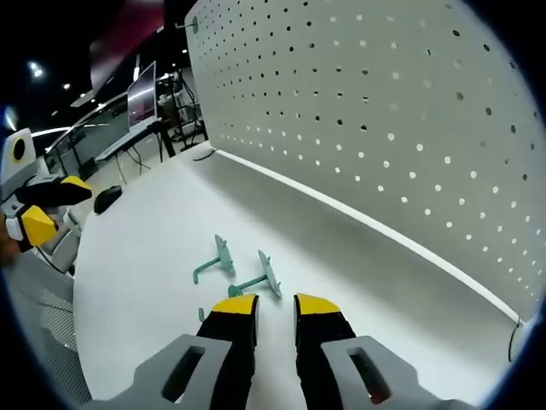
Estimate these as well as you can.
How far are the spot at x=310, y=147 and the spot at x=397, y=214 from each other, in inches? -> 4.6 in
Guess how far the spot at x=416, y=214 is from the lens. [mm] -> 128 mm
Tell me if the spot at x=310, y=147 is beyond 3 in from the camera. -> yes
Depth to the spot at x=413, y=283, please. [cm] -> 11.8 cm
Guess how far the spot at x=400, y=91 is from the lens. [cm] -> 8.6 cm
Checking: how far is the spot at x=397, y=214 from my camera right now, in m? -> 0.146 m
